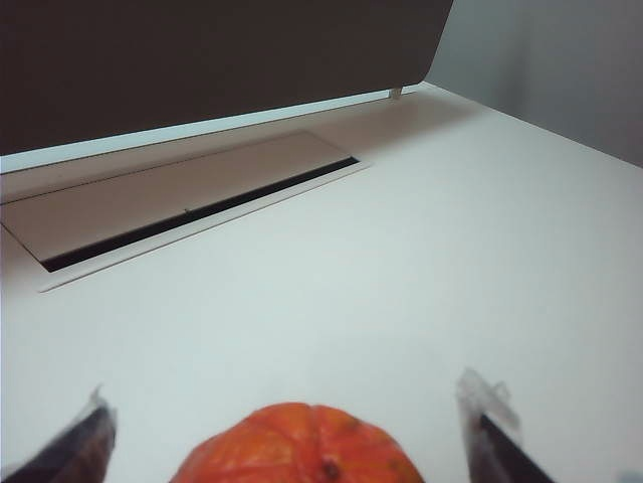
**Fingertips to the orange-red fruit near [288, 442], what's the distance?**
0.8 cm

